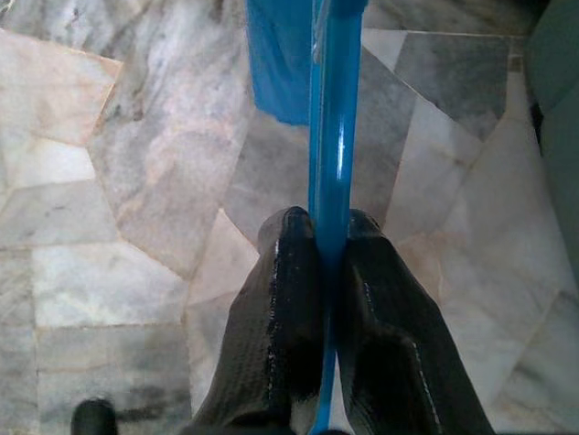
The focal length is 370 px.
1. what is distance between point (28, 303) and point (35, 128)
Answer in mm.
364 mm
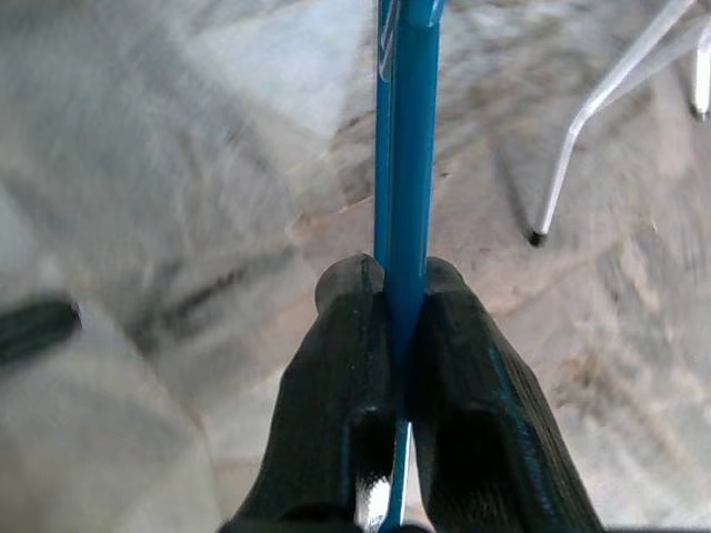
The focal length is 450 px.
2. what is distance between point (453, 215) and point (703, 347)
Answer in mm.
766 mm
